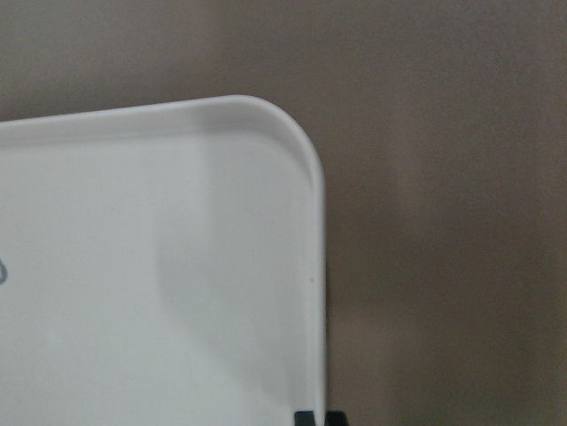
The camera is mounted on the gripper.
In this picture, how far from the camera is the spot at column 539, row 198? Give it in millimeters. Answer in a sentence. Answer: The range from the camera to the spot at column 539, row 198 is 170 millimeters.
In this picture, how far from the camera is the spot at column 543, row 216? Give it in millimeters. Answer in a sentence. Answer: The range from the camera to the spot at column 543, row 216 is 170 millimeters.
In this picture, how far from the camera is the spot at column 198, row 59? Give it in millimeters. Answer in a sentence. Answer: The range from the camera to the spot at column 198, row 59 is 224 millimeters.
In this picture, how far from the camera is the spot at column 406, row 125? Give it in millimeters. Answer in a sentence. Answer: The range from the camera to the spot at column 406, row 125 is 187 millimeters.
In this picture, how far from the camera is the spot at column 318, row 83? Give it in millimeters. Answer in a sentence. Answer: The range from the camera to the spot at column 318, row 83 is 200 millimeters.
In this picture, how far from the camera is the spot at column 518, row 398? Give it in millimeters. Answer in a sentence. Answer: The range from the camera to the spot at column 518, row 398 is 179 millimeters.
